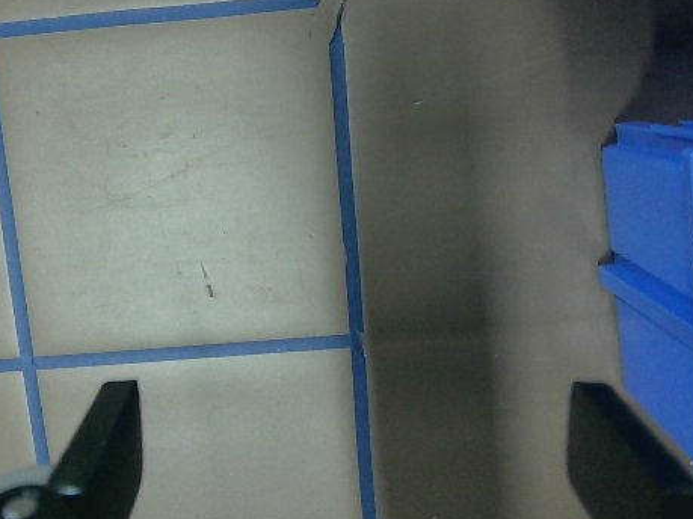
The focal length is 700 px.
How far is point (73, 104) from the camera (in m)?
0.483
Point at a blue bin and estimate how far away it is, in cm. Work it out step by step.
Position in the image: (678, 346)
Edges: (680, 127), (680, 444)
Size in pixels = 444 - 127 = 317 px
Physical size ~ 18.4 cm
Depth = focal length * physical size / size in pixels = 700 * 18.4 / 317 = 40.6 cm
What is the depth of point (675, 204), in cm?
37.1
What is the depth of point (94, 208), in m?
0.492
